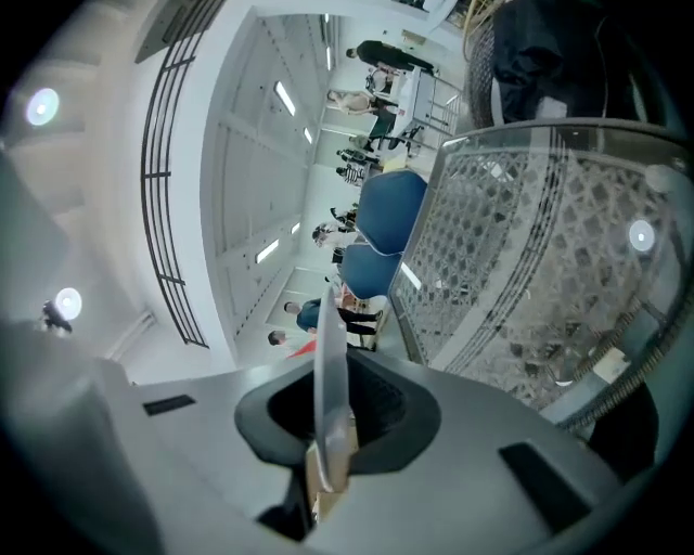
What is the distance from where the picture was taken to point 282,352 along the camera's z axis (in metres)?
3.14

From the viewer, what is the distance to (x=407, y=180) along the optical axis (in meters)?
0.70

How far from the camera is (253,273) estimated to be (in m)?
3.46

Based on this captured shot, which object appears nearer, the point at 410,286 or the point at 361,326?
the point at 410,286

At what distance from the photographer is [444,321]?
1.105 ft

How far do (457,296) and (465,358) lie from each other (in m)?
0.13

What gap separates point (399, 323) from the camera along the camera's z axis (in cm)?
53.8

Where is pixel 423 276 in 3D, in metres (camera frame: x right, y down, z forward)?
(0.231, 0.011, 0.462)

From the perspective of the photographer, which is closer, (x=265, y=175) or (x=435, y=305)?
(x=435, y=305)

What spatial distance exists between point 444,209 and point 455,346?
0.36m

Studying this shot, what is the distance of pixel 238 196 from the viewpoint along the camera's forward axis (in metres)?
2.28

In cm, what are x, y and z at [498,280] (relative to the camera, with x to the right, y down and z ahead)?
(25.7, 1.2, 21.6)

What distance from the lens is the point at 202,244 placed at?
1482 mm

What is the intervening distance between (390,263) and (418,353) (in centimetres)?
73.0

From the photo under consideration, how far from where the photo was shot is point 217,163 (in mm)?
1538

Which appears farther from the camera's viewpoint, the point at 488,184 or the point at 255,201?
the point at 255,201

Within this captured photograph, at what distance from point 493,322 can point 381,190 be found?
75.3 centimetres

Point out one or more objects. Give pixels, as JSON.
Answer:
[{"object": "plate", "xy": [329, 357]}, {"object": "table", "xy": [542, 249]}]
